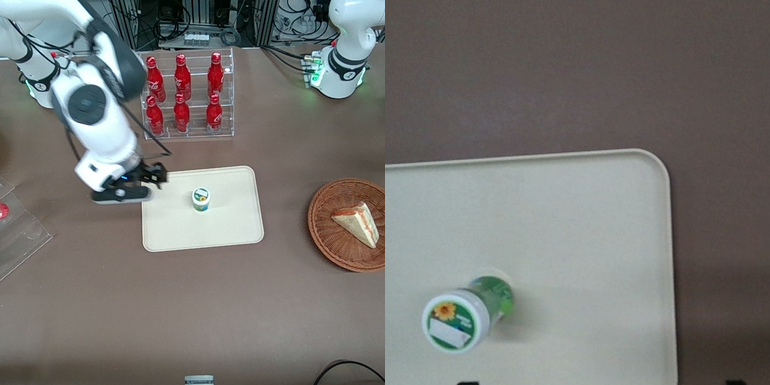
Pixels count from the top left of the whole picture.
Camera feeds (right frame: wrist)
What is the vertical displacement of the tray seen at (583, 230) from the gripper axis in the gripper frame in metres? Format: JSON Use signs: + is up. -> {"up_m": 0.030}
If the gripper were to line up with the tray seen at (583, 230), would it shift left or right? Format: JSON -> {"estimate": "left"}
